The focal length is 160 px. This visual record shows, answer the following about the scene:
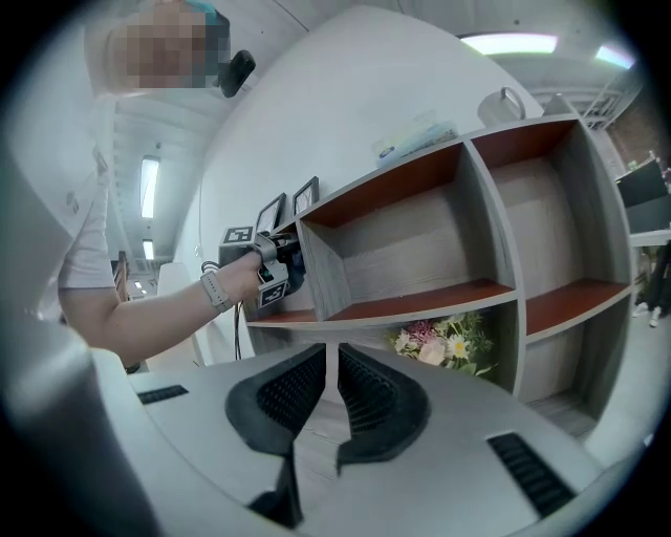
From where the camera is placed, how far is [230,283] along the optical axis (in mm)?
221

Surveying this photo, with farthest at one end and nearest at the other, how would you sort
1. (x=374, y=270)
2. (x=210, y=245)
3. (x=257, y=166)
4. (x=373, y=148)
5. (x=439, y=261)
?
(x=210, y=245) > (x=257, y=166) > (x=374, y=270) > (x=439, y=261) > (x=373, y=148)

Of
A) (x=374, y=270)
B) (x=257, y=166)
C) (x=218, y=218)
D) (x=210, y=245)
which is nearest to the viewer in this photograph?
(x=374, y=270)

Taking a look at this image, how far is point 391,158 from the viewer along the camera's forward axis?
0.20 m

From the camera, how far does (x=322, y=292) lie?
0.31 meters

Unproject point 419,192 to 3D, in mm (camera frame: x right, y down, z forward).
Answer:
(179, -158, 293)

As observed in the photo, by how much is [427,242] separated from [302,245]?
0.26 m

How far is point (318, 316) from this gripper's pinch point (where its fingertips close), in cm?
19.5

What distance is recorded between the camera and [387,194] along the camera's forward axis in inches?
11.19

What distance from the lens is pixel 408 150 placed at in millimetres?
186

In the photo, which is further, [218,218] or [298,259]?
[218,218]

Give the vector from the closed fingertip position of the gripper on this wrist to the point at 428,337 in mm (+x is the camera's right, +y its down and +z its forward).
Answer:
(170, 69, 134)

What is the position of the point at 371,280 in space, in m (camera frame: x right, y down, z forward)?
(0.088, 0.032, 0.370)

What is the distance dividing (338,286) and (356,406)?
287 mm

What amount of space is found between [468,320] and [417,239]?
7.21 inches

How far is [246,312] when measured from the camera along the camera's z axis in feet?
1.50

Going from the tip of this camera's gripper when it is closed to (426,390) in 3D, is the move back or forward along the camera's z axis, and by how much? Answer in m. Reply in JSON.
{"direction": "back", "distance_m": 0.056}

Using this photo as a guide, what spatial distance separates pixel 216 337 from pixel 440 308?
1534mm

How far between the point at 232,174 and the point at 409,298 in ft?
3.65

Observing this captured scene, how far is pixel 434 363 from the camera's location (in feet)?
0.59

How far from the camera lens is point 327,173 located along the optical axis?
42.1 centimetres

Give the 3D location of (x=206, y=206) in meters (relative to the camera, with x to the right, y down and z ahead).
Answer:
(-1.111, -0.527, 1.096)

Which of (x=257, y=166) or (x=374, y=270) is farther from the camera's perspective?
(x=257, y=166)

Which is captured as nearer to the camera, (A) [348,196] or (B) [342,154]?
(A) [348,196]

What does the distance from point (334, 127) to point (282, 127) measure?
1.019 feet

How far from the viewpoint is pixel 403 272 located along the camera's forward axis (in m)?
0.33

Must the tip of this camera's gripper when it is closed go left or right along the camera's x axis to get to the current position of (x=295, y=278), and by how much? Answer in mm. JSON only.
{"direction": "left", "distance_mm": 73}
